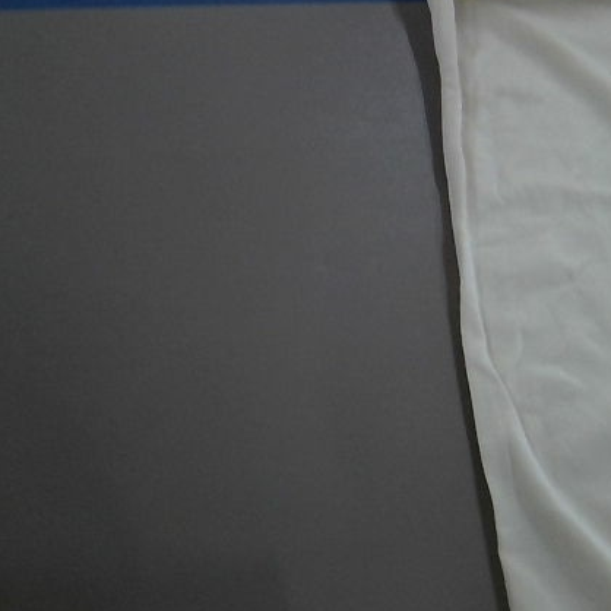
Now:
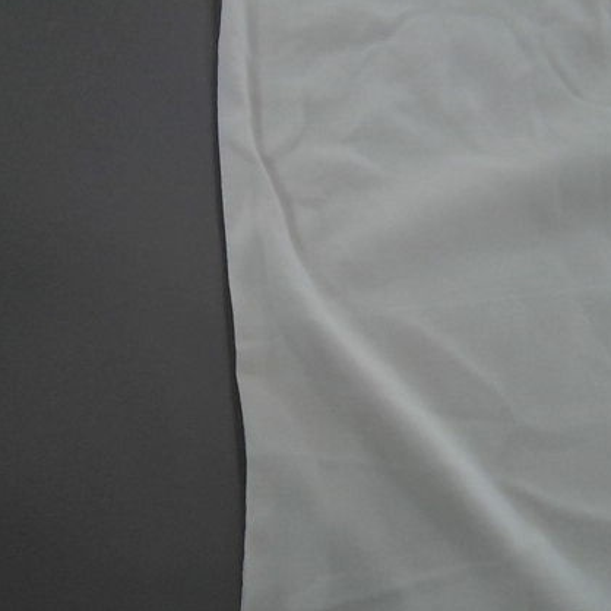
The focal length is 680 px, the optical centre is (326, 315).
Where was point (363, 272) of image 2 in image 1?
[579, 467]
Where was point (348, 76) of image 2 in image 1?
[550, 310]
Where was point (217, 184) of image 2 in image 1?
[464, 396]
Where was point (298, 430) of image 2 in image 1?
[549, 598]
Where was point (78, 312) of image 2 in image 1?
[373, 503]
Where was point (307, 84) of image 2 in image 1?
[521, 316]
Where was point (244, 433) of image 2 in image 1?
[511, 602]
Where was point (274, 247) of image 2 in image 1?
[513, 447]
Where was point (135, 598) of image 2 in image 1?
out of view
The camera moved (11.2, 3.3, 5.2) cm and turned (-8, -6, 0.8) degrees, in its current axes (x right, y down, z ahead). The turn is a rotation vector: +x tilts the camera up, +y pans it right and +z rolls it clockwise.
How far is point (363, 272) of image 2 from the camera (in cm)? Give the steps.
In image 1: (579, 467)
Lens distortion: small
Without the rotation = (579, 467) rotated by (8, 6, -0.8) degrees = (659, 370)
Disparity in x = 659 - 363 = 296 px
Pixels from centre = 659 - 326 = 333 px
Depth = (focal length * move right - pixels from centre * move ahead) / disparity = (680 * 11.2 - 333 * 5.2) / 296 = (7616 - 1731.6) / 296 = 5884.4 / 296 = 19.9 cm
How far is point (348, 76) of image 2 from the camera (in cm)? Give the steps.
In image 1: (550, 310)
Lens distortion: small
Without the rotation = (550, 310) rotated by (8, 6, -0.8) degrees = (635, 208)
Disparity in x = 635 - 348 = 287 px
Pixels from centre = 635 - 326 = 309 px
Depth = (focal length * move right - pixels from centre * move ahead) / disparity = (680 * 11.2 - 309 * 5.2) / 287 = (7616 - 1606.8) / 287 = 6009.2 / 287 = 20.9 cm
